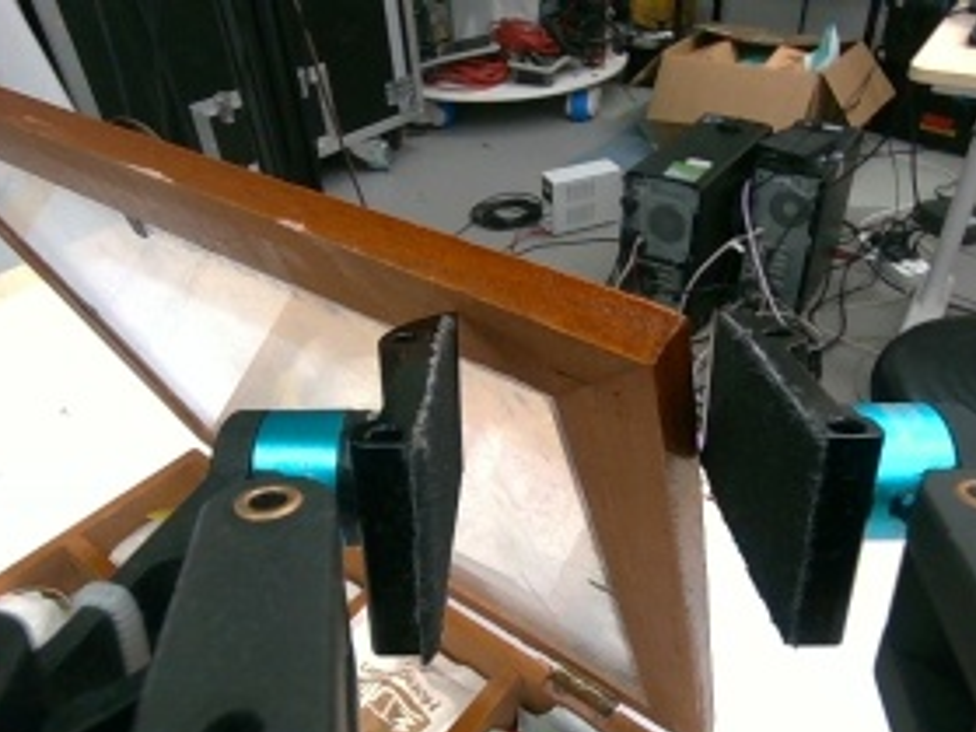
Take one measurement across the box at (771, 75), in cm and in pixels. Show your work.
Physical size ≈ 68.4 cm
Opposite edges: (656, 86), (879, 66)
Size in the image = √((879 − 656)² + (86 − 66)²) = 224 px
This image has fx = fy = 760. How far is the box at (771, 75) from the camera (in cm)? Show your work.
Depth = focal length × physical size ÷ size in the image = 760 × 68.4 ÷ 224 = 232.1 cm
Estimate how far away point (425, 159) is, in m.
2.572
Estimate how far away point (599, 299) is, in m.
0.108
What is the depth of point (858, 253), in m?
1.890
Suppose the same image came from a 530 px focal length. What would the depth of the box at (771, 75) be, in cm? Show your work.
Depth = focal length × physical size ÷ size in the image = 530 × 68.4 ÷ 224 = 161.8 cm
